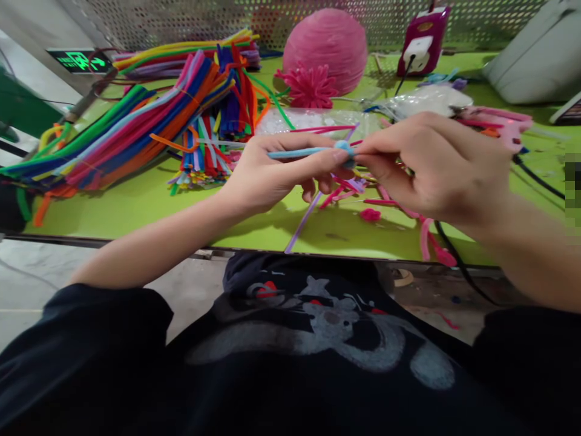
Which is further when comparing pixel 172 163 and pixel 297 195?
pixel 172 163

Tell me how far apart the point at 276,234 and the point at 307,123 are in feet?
0.881

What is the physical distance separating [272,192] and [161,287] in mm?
1202

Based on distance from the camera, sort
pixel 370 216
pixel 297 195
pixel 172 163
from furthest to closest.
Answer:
pixel 172 163, pixel 297 195, pixel 370 216

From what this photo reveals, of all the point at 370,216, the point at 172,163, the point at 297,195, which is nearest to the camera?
the point at 370,216

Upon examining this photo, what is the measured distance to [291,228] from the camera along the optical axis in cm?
24.8

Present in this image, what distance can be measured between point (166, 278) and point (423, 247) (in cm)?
125.1

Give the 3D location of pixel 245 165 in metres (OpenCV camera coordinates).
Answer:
(-0.038, -0.058, 0.158)

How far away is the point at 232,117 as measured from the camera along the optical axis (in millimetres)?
306

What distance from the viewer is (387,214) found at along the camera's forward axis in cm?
25.7

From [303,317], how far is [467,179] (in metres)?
0.202

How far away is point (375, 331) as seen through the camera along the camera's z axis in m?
0.187

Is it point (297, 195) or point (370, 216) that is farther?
point (297, 195)

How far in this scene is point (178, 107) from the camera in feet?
0.919

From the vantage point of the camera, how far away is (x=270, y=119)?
33.2cm

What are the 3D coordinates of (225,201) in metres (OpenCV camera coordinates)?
(-0.057, -0.019, 0.165)

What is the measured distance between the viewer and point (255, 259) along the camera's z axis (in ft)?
1.361

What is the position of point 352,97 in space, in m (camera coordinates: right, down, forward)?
(0.121, -0.315, 0.380)

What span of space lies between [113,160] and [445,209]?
0.401 metres

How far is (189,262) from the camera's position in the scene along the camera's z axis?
1084 millimetres

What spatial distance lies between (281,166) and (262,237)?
0.449ft

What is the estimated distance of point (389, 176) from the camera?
0.463 feet
